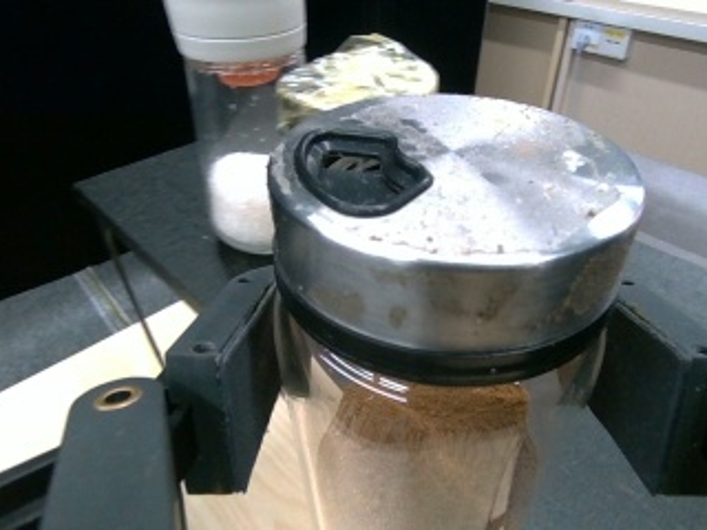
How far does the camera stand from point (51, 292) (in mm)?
1400

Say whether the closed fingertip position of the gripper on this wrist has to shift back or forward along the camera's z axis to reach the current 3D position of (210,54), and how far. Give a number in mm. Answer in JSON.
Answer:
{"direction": "forward", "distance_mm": 91}

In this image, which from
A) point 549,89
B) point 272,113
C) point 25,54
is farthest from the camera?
point 549,89

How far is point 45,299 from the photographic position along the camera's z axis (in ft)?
4.529

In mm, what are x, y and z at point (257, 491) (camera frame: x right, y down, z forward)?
(-75, 180, 386)

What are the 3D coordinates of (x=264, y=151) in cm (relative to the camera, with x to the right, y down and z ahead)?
(-4.1, -5.3, 22.9)

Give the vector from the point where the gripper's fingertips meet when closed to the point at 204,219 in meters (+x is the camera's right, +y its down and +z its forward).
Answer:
(-0.106, -0.034, 0.186)

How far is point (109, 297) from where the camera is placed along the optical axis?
4.564 ft

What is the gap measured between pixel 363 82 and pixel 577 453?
0.148m

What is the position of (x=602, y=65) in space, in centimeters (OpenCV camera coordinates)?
(77.2, -62.2, 143.4)

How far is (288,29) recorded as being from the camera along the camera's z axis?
8.03 inches

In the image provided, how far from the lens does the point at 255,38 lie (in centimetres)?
19.9

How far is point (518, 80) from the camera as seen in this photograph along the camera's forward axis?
1.673m

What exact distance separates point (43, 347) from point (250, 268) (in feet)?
4.098

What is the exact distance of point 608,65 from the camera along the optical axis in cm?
141.8

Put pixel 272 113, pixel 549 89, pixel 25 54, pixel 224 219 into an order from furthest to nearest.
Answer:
pixel 549 89
pixel 25 54
pixel 224 219
pixel 272 113

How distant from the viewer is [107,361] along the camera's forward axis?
0.496m

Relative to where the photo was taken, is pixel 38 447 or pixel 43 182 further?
pixel 43 182

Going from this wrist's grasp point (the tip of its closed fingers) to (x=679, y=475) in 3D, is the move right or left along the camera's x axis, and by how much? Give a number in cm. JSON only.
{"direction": "right", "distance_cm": 3.4}

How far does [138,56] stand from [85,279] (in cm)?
66.9

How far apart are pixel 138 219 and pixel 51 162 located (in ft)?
3.417

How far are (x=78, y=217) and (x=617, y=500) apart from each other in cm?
136.9

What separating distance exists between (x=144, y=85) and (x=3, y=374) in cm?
76.9

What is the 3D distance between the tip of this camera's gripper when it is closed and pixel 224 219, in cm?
16.8

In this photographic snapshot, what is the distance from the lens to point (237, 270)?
0.257 meters

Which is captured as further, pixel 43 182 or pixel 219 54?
pixel 43 182
